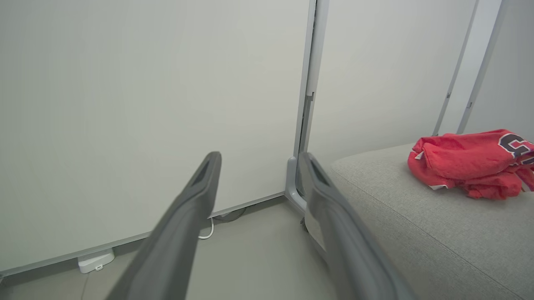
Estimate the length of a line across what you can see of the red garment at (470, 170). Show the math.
Physical size ≈ 12.9 cm
Edge pixels: (470, 134), (470, 196)
Apparent size = 196 - 134 = 62 px
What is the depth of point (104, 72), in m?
0.468
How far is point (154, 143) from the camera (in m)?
0.577
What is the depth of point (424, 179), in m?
0.439
